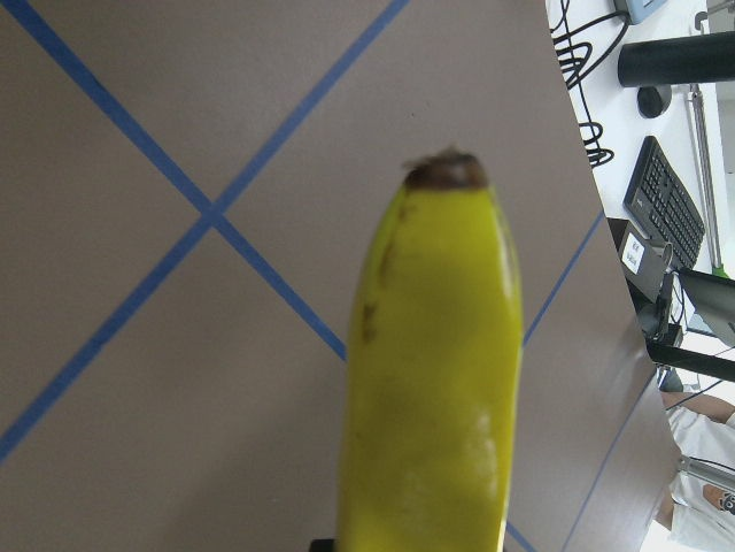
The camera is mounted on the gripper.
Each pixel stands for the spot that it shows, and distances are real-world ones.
Going straight from point x=300, y=136 to point x=610, y=518 covers 0.913 m.
Going straight from point x=200, y=21 to point x=322, y=453 covers 0.334 m.
Going straight from point x=151, y=181 to point x=289, y=477 covers 0.256 m.
The range from the camera to point x=610, y=518 is 0.947 m.
